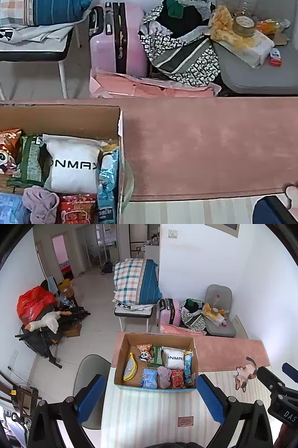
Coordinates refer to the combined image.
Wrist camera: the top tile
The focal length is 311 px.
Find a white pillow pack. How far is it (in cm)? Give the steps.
Location: (73, 165)
Edge pixels: (69, 193), (74, 137)
Size in pixels = sqrt((74 - 69)**2 + (193 - 137)**2) = 56 px
Real size ~ 10.5 cm
Depth = focal length * real size / size in pixels = 311 * 10.5 / 56 = 58.3 cm
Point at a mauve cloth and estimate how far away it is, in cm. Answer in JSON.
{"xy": [41, 213], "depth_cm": 49.0}
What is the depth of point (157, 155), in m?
0.62
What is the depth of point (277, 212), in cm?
9.6
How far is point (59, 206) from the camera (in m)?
0.52
